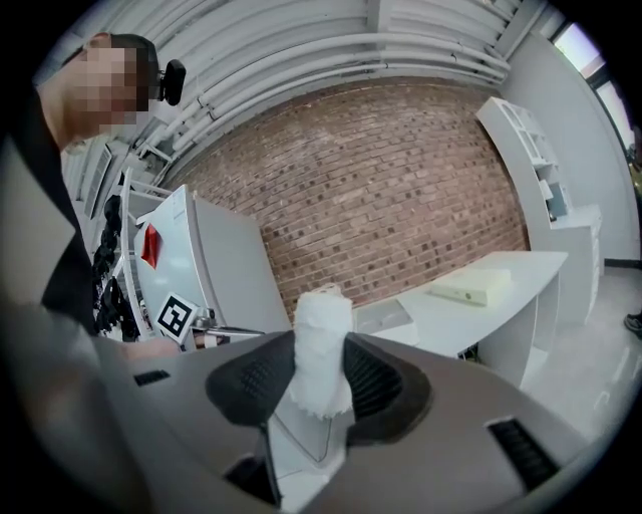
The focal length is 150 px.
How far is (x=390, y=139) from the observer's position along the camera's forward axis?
0.879 metres

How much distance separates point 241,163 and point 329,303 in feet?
4.571

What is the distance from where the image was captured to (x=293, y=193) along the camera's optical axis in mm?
974

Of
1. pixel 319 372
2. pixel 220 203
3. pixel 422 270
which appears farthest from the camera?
pixel 220 203

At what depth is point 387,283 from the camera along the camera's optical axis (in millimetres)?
914

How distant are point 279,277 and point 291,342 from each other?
945 millimetres

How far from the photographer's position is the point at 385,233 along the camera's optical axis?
0.908 meters

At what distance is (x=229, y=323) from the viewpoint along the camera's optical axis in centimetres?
45.9

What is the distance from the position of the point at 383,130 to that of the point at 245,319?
4.788ft

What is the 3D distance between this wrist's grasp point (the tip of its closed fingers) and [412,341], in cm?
47.3

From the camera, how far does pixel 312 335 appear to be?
4.07 inches

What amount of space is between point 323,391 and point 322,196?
0.993 metres

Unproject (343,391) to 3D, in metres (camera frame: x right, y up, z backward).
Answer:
(0.016, -0.109, -0.099)

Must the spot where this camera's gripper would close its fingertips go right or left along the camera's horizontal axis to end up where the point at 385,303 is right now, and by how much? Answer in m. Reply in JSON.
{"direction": "right", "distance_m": 0.288}

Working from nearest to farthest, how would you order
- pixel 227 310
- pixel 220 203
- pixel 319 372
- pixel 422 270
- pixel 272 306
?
1. pixel 319 372
2. pixel 227 310
3. pixel 272 306
4. pixel 422 270
5. pixel 220 203

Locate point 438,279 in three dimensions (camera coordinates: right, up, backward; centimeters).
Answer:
(61.7, -12.0, -69.5)

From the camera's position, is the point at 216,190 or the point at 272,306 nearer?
the point at 272,306

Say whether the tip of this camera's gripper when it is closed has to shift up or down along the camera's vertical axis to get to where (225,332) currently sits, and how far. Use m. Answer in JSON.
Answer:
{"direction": "down", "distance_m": 0.071}

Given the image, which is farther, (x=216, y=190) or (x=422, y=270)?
(x=216, y=190)

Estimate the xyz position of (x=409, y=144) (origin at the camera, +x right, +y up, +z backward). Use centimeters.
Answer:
(62.5, 82.6, -86.3)

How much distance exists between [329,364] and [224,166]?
1548 mm

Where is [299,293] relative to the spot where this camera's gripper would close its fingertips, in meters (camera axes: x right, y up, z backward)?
(-0.158, -0.190, -0.881)

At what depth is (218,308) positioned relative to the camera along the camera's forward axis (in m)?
0.436

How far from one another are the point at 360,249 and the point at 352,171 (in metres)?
0.528

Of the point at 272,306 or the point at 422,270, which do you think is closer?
the point at 272,306

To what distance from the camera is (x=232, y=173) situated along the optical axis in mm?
1036

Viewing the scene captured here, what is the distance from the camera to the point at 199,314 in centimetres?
21.8
